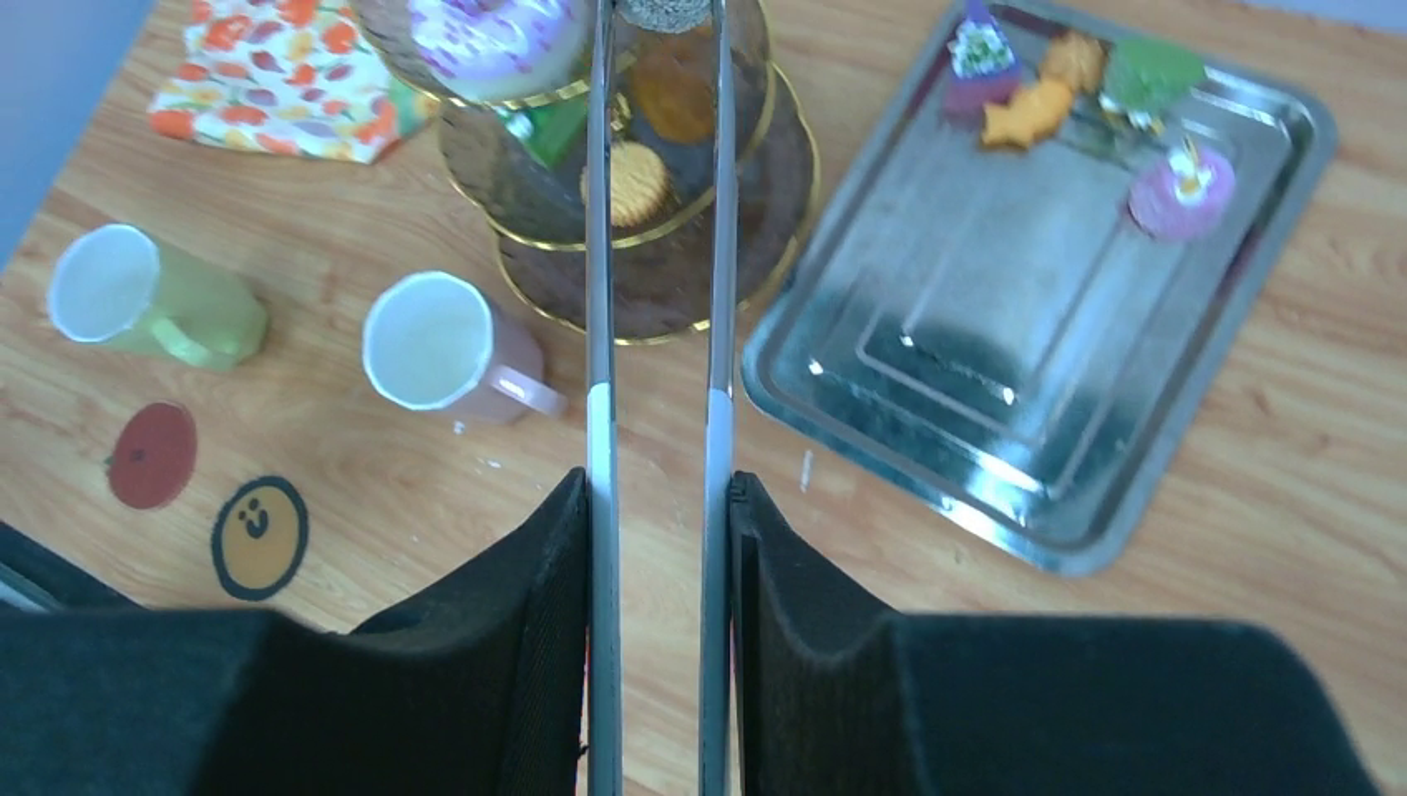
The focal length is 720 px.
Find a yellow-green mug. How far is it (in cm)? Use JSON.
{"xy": [120, 315], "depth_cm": 50.3}
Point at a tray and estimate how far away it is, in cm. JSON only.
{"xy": [989, 344], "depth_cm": 46.4}
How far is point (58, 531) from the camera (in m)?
0.570
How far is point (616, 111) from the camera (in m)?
0.403
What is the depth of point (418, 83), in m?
0.289
